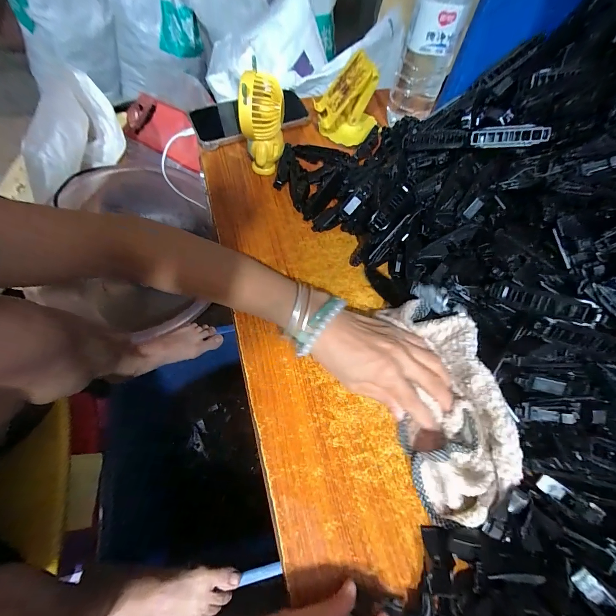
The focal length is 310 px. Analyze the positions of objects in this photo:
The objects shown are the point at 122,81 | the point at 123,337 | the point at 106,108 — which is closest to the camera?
the point at 123,337

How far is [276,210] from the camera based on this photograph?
0.394 metres

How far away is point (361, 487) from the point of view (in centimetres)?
26.6

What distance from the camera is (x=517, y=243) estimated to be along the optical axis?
30.5 cm

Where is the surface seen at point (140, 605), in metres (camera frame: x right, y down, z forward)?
(-0.217, 0.385, 0.404)

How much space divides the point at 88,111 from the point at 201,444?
835mm

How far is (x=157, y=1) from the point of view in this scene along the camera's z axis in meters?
0.901

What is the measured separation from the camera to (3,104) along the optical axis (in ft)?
4.868

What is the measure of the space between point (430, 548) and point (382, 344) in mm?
164

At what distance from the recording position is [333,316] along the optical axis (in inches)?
10.71

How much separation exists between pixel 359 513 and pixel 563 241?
296 millimetres

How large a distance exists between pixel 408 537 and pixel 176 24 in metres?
1.267

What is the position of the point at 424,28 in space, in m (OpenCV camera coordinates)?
(0.142, -0.340, 0.381)

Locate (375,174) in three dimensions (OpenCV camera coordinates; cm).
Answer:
(8.2, -16.4, 38.2)

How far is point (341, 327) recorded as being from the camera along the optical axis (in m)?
0.270

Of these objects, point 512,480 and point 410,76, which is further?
point 410,76

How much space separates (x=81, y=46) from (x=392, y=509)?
4.911ft

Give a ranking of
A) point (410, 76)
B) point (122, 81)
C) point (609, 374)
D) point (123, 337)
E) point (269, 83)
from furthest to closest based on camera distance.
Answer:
point (122, 81) > point (123, 337) > point (410, 76) > point (269, 83) > point (609, 374)

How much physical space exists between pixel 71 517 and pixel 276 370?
43.9 centimetres

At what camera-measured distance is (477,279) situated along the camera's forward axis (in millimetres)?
323

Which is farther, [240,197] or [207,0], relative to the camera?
[207,0]

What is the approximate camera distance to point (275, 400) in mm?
294
